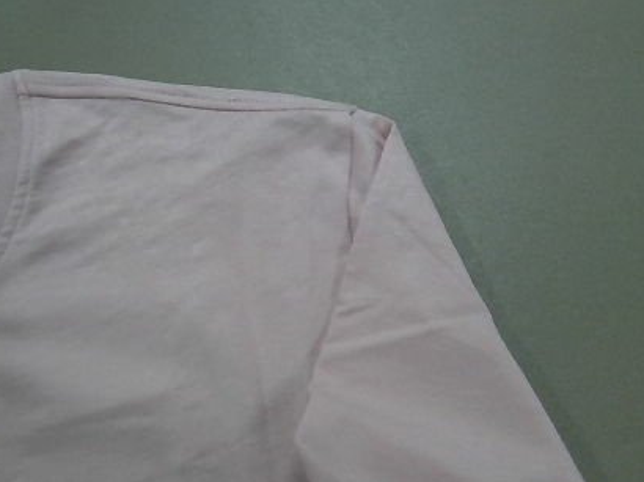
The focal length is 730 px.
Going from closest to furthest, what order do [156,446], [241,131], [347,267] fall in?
[156,446]
[347,267]
[241,131]

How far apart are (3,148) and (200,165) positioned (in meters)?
0.076

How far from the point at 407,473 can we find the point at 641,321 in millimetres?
97

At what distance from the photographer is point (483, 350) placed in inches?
9.75

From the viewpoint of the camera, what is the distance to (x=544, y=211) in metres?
0.270

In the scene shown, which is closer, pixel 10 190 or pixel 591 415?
pixel 591 415

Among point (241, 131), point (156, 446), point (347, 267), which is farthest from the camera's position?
point (241, 131)

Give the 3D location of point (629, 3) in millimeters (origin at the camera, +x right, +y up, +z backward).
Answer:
(132, 102, -309)

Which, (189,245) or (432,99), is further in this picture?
(432,99)

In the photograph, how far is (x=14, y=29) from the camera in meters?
0.298

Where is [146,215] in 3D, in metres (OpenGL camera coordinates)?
(-0.064, 0.009, -0.265)

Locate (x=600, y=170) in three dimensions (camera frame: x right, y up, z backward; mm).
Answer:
(106, 27, -277)

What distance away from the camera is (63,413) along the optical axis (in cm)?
23.7

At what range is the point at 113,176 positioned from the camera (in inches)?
10.69

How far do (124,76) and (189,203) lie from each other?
6.5 cm

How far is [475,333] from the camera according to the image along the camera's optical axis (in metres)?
0.250

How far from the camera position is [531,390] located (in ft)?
0.797

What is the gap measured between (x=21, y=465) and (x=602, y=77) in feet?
0.843

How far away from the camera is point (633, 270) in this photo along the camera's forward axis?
0.261 metres

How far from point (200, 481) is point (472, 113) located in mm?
168

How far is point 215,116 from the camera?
0.924ft

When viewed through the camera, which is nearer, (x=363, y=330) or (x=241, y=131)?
(x=363, y=330)

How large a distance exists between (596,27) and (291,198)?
0.151 metres
